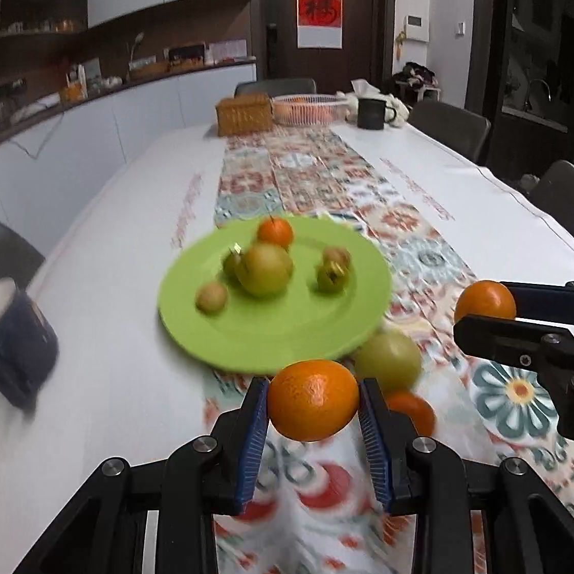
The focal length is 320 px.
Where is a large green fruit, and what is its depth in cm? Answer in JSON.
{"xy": [389, 356], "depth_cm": 19.9}
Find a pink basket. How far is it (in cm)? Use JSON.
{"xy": [292, 109], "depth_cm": 81.3}
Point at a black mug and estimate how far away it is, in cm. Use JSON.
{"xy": [369, 107], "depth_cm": 77.6}
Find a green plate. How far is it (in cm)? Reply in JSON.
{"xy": [256, 336], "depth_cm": 25.6}
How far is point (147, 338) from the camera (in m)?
0.261
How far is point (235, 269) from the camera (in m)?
0.276
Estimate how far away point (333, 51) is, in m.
1.766
